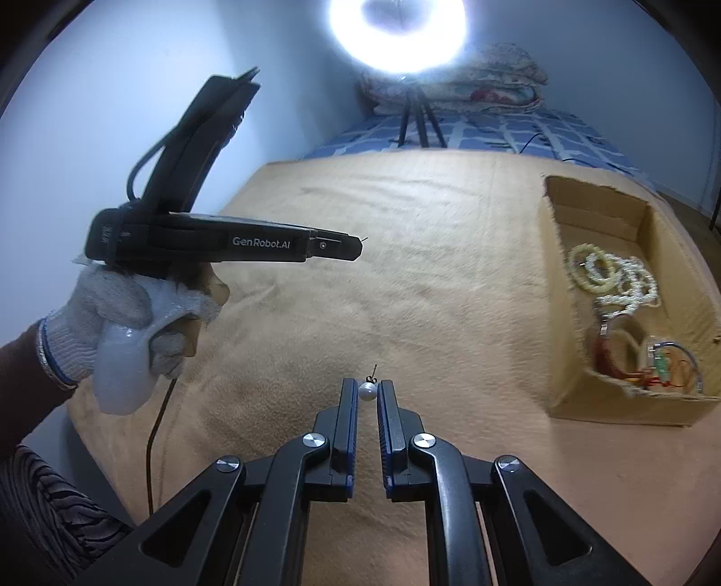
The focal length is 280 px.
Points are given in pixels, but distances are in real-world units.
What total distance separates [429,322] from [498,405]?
0.09m

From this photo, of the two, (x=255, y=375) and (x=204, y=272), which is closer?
(x=204, y=272)

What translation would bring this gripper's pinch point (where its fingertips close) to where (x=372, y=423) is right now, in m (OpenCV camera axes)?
(0.006, 0.041, 0.056)

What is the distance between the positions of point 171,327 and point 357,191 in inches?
14.66

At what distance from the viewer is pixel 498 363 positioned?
0.19m

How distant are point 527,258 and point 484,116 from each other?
2.897ft

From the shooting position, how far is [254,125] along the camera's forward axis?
22.30 inches

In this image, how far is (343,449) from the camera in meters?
0.07

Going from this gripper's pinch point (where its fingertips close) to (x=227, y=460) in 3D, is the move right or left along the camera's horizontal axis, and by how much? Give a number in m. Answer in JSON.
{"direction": "left", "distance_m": 0.036}

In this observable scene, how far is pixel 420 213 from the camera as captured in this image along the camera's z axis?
1.126 ft

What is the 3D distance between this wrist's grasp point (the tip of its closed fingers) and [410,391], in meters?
0.08

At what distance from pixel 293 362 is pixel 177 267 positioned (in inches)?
5.46

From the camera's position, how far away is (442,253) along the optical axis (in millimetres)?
282

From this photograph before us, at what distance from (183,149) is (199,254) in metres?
0.05

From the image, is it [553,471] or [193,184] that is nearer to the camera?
[193,184]

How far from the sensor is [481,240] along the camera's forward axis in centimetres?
28.3

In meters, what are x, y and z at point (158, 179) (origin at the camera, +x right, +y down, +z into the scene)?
(-0.094, -0.062, 0.092)

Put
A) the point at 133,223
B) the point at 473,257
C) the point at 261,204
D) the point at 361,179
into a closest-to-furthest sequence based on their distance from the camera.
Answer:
the point at 133,223, the point at 473,257, the point at 361,179, the point at 261,204

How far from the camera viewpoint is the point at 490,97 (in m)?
0.73

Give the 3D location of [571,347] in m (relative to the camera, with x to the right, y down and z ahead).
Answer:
(0.118, 0.019, 0.124)

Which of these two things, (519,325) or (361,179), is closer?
(519,325)

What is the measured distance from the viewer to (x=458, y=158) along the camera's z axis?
0.45m

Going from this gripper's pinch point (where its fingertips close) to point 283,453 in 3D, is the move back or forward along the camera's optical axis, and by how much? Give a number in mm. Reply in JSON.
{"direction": "back", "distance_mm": 64}

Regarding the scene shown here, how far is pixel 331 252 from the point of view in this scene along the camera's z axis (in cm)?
18.8

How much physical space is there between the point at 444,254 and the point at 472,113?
0.92 metres

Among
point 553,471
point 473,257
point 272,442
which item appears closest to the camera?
point 553,471

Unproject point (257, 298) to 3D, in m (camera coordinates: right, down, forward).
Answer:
(-0.121, -0.018, 0.305)
